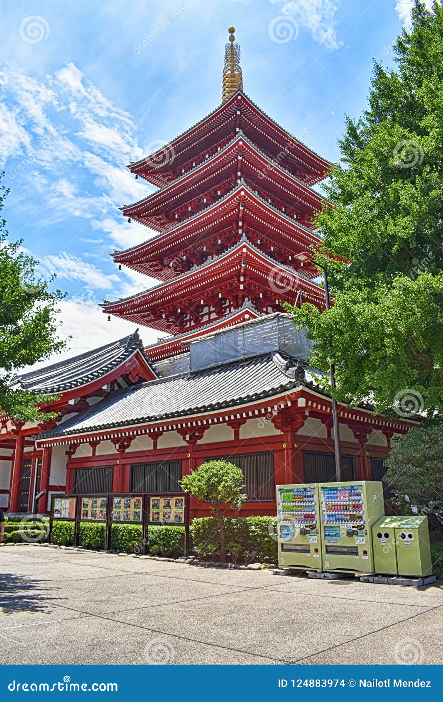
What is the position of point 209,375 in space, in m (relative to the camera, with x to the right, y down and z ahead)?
(-0.44, 0.91, 18.52)

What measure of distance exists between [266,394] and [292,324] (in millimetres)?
6074

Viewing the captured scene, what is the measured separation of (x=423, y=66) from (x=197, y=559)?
14249 mm

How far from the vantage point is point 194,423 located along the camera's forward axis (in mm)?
15109

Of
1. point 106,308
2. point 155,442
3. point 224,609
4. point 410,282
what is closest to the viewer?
point 224,609

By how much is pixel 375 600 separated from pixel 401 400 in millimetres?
5001

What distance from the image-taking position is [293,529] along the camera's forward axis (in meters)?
11.4

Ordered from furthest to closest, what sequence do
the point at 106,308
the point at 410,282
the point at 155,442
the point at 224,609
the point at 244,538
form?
the point at 106,308
the point at 155,442
the point at 244,538
the point at 410,282
the point at 224,609

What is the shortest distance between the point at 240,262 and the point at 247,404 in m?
13.0

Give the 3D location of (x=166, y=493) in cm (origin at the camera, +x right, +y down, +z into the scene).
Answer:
(-157, 406, 1437)

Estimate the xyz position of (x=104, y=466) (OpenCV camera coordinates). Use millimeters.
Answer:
(-4404, 4365, 19062)

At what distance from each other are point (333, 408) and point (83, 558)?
8.00m

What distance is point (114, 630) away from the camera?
5883 millimetres

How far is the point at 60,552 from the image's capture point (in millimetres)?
15703

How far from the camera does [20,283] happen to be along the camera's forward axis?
1121cm

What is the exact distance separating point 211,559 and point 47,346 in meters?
6.81

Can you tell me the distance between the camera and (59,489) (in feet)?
67.2

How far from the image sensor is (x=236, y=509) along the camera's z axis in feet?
42.1

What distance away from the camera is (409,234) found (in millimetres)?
11562

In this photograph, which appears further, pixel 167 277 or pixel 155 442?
pixel 167 277

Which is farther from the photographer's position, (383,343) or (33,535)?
(33,535)

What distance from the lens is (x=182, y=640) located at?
18.0ft

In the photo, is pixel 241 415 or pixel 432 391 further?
pixel 241 415
